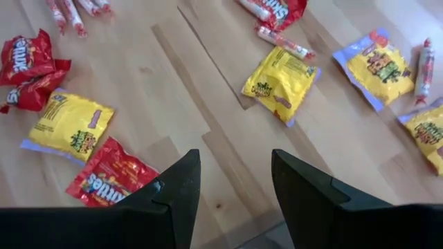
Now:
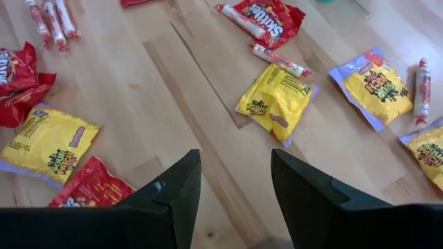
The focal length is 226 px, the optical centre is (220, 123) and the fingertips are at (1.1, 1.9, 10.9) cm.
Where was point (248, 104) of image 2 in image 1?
[253, 86]
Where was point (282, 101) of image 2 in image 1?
[286, 83]
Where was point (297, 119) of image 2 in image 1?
[300, 100]
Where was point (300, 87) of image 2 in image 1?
[303, 69]
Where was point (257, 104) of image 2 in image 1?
[262, 86]
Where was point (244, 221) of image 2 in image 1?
[249, 195]
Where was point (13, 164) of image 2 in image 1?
[40, 144]
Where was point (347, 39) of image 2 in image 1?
[353, 20]
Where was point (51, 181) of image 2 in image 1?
[74, 159]
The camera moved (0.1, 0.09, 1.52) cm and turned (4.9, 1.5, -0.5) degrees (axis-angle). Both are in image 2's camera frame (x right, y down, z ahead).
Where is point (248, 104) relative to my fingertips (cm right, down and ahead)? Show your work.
In image 1: (253, 86)
Lens distortion: small
Corrected for the turn = (253, 86) rotated by (-4.9, -1.5, 0.5) degrees = (247, 106)
Shift in y = 106 − 104 = 2 px, too small to triangulate
Depth by eye ≈ 24.2 cm
Right of the camera = (x − centre x) × depth / focal length = (248 − 220) × 24.2 / 226 = 3.0 cm
Down from the camera = (y − centre y) × depth / focal length = (104 − 123) × 24.2 / 226 = -2.0 cm
Offset = (right, down, depth) − fingertips = (3.0, -2.0, 24.2) − (1.1, 1.9, 10.9) = (1.9, -3.9, 13.3) cm
Would closing now pinch that exact spot? no
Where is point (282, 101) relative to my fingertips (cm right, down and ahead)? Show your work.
In image 1: (286, 83)
Lens distortion: small
Corrected for the turn = (286, 83) rotated by (-4.9, -1.5, 0.5) degrees = (279, 103)
Shift in x = 279 − 282 = -3 px, too small to triangulate
Depth by eye ≈ 23.2 cm
Right of the camera = (x − centre x) × depth / focal length = (282 − 220) × 23.2 / 226 = 6.4 cm
Down from the camera = (y − centre y) × depth / focal length = (101 − 123) × 23.2 / 226 = -2.3 cm
Offset = (right, down, depth) − fingertips = (6.4, -2.3, 23.2) − (1.1, 1.9, 10.9) = (5.3, -4.2, 12.3) cm
Would closing now pinch that exact spot? no
